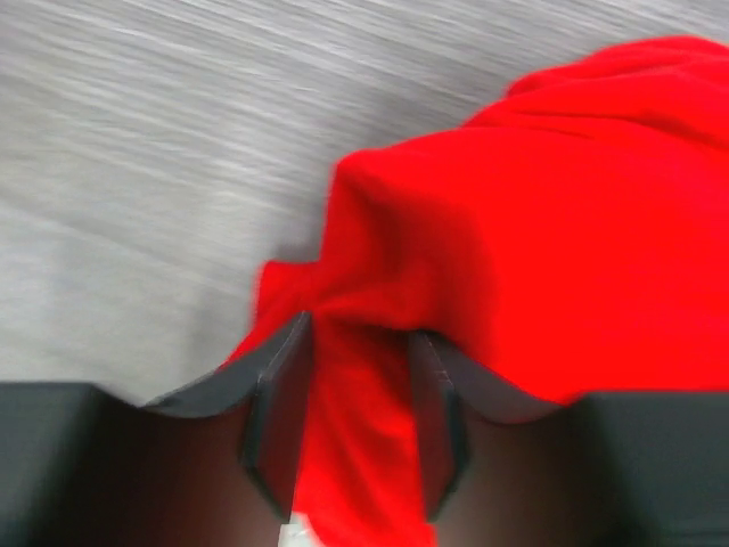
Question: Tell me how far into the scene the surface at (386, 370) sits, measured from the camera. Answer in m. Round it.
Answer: The surface at (386, 370) sits about 0.14m away.

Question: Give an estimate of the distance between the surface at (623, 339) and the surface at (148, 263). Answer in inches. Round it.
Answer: Around 7in.

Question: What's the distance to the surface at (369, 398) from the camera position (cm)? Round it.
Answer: Depth: 14cm.

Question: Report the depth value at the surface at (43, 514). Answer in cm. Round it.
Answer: Close to 3cm.

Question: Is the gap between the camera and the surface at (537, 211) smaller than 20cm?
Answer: yes

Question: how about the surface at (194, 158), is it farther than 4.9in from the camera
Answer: yes

